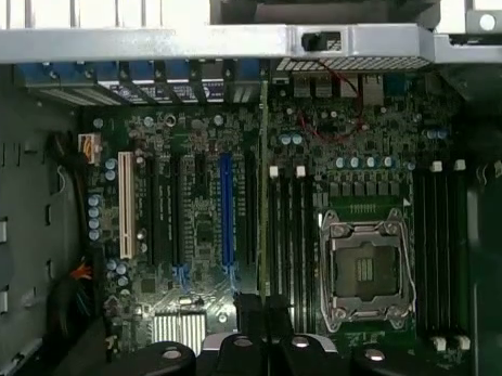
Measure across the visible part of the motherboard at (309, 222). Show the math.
Actual span: about 31.7 cm
Edges: (89, 230), (464, 218)
Apparent span = sqrt((464 - 89)^2 + (230 - 218)^2) = 375 px
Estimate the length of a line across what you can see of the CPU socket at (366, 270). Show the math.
Actual span: about 8.2 cm
Edges: (365, 222), (368, 320)
Apparent span = sqrt((368 - 365)^2 + (320 - 222)^2) = 98 px
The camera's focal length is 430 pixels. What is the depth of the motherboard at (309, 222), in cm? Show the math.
Depth = focal length * actual span / apparent span = 430 * 31.7 / 375 = 36.3 cm
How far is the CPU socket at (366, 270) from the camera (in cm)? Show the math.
Depth = focal length * actual span / apparent span = 430 * 8.2 / 98 = 36.0 cm
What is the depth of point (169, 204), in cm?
35.6
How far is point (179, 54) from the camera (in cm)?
20.9
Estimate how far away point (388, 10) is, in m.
0.380
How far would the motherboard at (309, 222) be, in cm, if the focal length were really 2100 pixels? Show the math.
Depth = focal length * actual span / apparent span = 2100 * 31.7 / 375 = 177.5 cm
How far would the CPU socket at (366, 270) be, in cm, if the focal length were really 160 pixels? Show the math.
Depth = focal length * actual span / apparent span = 160 * 8.2 / 98 = 13.4 cm
